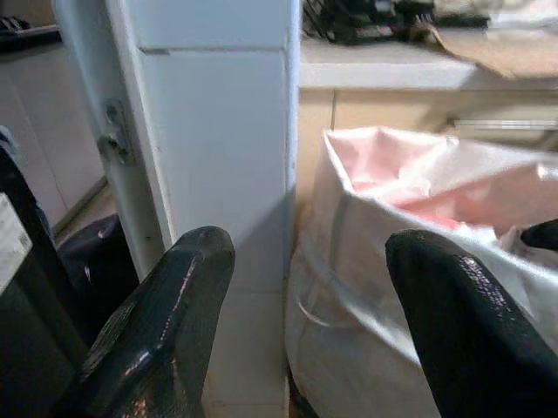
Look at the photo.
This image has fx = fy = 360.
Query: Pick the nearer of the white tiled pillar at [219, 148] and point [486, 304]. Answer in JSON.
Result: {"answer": "point [486, 304]"}
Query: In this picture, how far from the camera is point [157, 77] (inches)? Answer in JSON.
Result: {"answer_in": 12.1}
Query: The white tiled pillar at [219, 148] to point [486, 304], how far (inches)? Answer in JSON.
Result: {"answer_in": 12.3}
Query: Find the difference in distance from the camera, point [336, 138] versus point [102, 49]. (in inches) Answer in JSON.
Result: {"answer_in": 4.8}
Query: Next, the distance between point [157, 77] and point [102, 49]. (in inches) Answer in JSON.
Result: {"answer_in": 1.8}
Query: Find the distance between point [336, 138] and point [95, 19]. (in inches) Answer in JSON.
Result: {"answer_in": 10.2}
